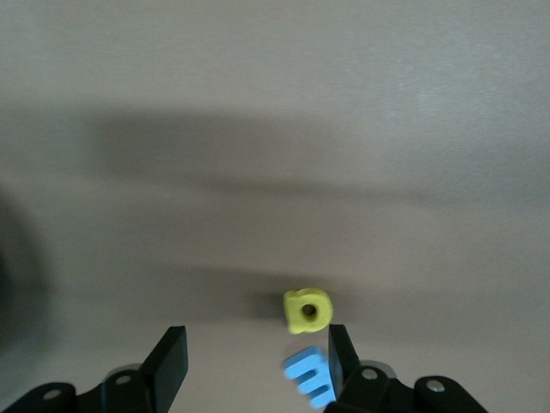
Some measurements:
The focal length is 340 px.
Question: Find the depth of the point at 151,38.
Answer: 16.0 centimetres

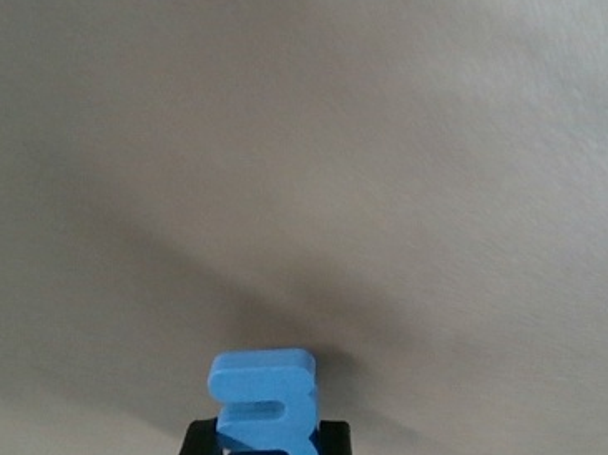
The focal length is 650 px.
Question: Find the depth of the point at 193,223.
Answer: 15.8 centimetres

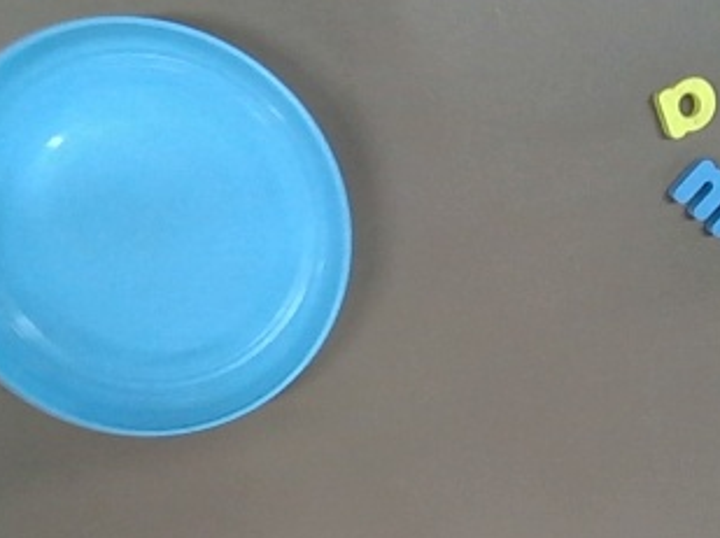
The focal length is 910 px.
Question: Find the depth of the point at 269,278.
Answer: 44.8 centimetres

